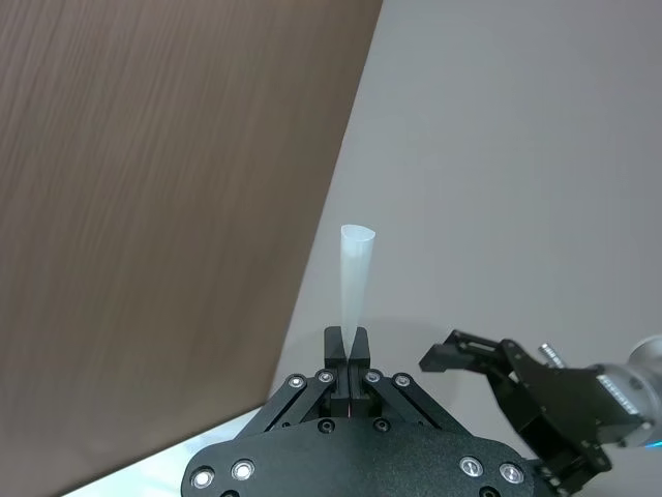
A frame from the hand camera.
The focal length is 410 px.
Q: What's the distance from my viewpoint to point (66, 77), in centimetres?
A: 32.5 centimetres.
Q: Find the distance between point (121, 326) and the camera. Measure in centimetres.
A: 44.5 centimetres.
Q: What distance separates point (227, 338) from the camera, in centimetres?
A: 64.2 centimetres.
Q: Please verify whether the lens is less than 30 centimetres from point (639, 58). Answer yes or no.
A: No.
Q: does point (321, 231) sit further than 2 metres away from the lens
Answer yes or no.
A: No.
